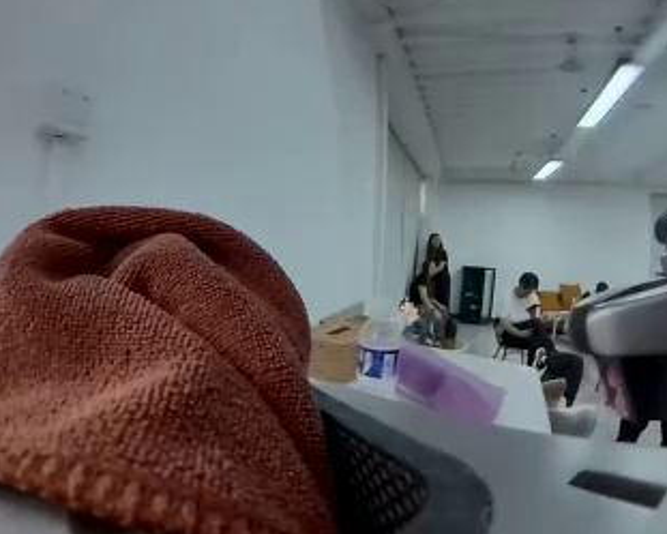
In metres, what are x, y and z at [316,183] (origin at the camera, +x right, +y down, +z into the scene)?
(-0.061, -0.324, 1.230)

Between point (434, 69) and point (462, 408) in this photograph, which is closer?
point (462, 408)

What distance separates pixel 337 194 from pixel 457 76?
6.305 feet

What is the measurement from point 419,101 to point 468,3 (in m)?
1.31

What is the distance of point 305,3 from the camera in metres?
1.02

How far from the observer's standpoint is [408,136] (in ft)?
10.34

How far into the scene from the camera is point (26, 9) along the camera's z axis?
0.830 feet

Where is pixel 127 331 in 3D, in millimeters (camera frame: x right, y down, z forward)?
(-44, 15, 61)

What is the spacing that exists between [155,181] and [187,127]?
152 mm

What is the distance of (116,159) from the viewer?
0.47 metres

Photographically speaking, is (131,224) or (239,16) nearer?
(131,224)

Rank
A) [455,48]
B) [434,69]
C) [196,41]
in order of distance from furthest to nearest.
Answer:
[434,69] → [455,48] → [196,41]

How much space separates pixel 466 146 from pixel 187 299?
4.56m

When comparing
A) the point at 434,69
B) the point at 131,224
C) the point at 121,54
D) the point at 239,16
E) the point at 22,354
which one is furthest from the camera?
the point at 434,69

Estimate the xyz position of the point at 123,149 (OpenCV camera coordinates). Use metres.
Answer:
(-0.376, -0.211, 0.480)

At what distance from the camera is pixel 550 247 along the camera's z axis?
13.868 ft

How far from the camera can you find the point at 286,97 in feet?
3.20

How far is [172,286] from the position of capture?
72 mm

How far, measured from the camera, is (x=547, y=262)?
4256 millimetres

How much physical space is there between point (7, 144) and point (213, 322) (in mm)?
509

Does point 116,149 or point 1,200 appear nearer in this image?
point 1,200

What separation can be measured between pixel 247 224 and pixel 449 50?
2230 millimetres

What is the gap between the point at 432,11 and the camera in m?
1.69
